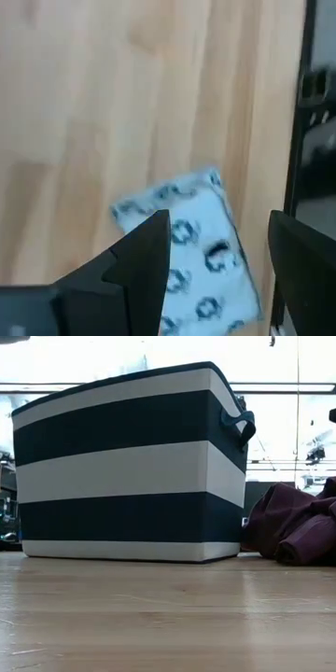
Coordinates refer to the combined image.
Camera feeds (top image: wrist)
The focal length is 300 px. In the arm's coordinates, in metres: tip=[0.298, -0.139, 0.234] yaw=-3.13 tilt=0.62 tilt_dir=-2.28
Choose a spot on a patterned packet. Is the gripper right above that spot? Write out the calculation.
Patterned packet: pixel (187, 250)
Where the gripper would land: (105, 209)
Offset right in the image ~ 0.084 m
Offset up in the image ~ -0.045 m
Image right, in the arm's axes = (cos(yaw), sin(yaw)) = (cos(-3.13), sin(-3.13)) = (-1.000, -0.012)
Image up, in the arm's axes = (-sin(yaw), cos(yaw)) = (0.012, -1.000)
Move = offset right * image right + offset up * image up = 0.084 * (-1.000, -0.012) + (-0.045) * (0.012, -1.000) = (-0.085, 0.044) m
Goal = tip + move = (0.298, -0.139) + (-0.085, 0.044) = (0.213, -0.095) m
Distance to move = sqrt((-0.085)**2 + 0.044**2) = 0.096 m
Lined up (within 0.02 m)? 0.096 >= 0.02, so no
